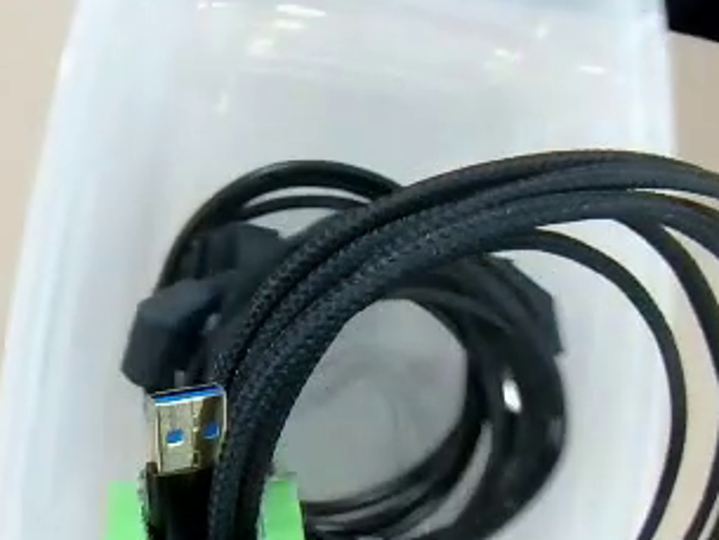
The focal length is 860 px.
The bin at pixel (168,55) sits 381 mm from the camera.
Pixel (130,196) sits 367 mm from the camera.
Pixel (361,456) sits 367 mm from the camera.
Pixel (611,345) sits 319 mm from the camera.
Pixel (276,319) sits 136 mm from the camera.
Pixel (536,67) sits 388 mm from the camera.
